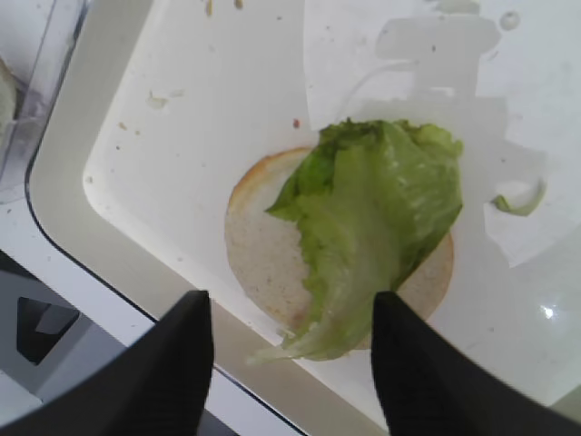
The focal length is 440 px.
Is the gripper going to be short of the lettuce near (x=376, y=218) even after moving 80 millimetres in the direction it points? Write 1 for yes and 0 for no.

0

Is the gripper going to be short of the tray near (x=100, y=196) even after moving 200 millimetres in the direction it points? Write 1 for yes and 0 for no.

0

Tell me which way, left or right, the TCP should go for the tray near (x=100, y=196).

left

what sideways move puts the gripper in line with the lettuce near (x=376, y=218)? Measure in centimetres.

2.9 centimetres right

